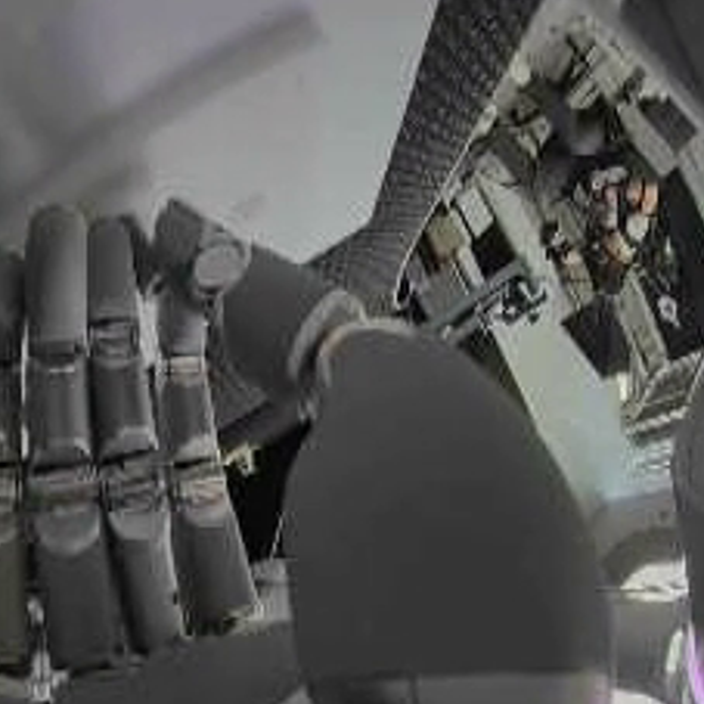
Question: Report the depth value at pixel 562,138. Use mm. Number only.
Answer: 2141

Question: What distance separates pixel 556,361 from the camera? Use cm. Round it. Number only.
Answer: 346

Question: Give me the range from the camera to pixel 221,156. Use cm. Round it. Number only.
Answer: 12

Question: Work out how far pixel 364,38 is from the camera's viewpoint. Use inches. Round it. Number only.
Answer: 5

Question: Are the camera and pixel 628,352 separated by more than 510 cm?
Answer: nope

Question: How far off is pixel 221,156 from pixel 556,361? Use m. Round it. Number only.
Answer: 3.81

